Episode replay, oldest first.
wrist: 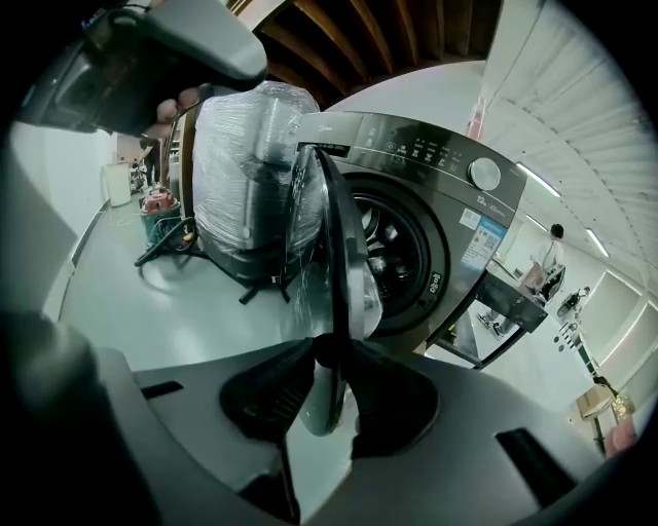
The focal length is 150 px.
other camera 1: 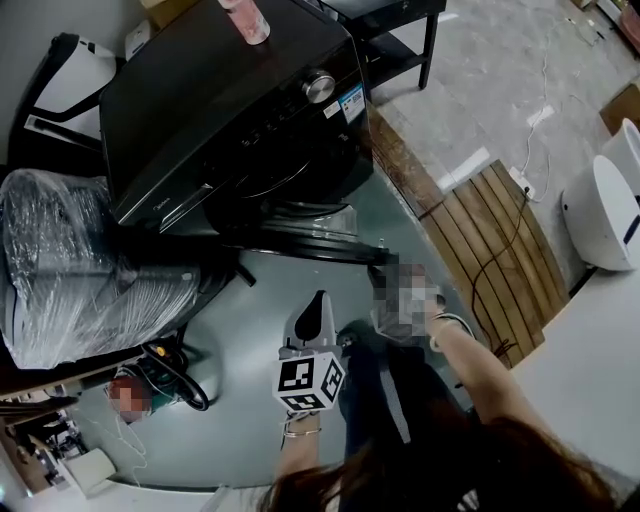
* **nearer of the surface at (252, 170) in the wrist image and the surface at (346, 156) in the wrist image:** the surface at (346, 156) in the wrist image
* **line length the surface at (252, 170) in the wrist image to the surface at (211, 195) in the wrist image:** 0.302 m
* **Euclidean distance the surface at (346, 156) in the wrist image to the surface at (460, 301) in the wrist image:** 0.448 m
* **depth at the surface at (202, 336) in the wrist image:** 0.552 m
